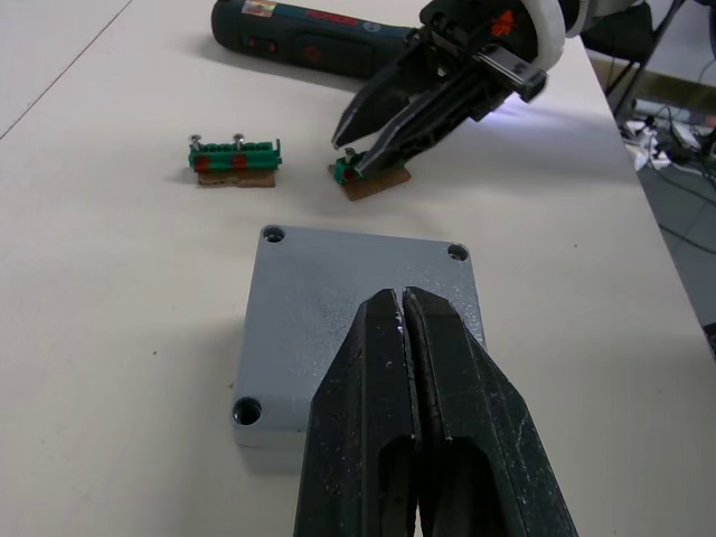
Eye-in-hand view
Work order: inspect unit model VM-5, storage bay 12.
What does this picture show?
It shows two robot grippers over a pale table holding a grey box, two small green parts and a dark tool.
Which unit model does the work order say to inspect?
The work order says to inspect model VM-5.
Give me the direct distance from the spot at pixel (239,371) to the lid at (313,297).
I'd say 31 mm.
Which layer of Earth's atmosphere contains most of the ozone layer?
Most of the ozone layer is in the stratosphere.
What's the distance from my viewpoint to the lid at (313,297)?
138 mm or so.
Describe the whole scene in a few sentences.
A dark gripper in the foreground points at a grey square box on a pale tabletop. Behind the box are two small green parts resting on brown pieces, with another black gripper reaching over one of them. A dark tool lies further back, and cables are visible on the floor to the right.
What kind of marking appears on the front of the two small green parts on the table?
They have dark red patches on their green fronts.
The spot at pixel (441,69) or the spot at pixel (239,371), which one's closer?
It's the spot at pixel (239,371).
